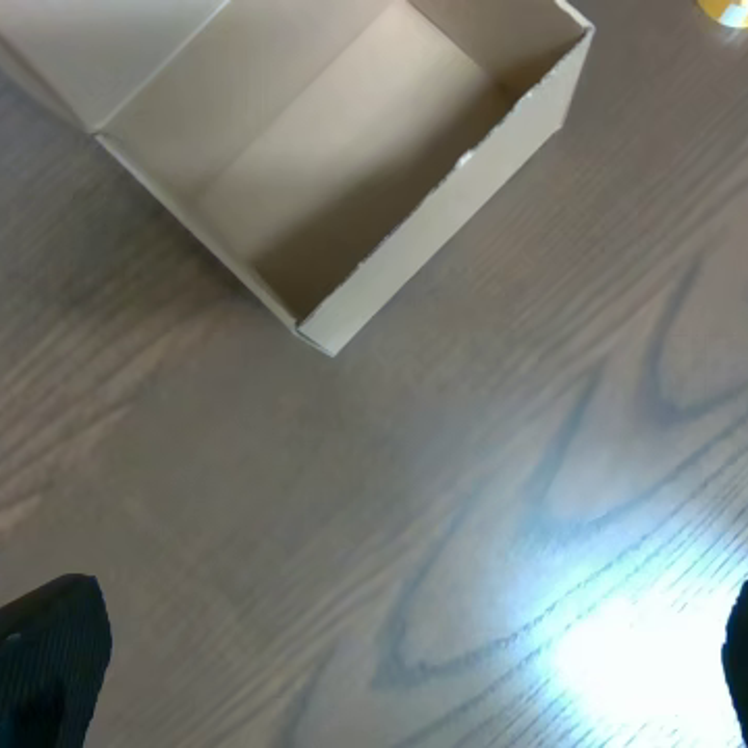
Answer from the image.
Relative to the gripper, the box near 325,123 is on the left.
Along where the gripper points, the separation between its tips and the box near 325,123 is 36 cm.
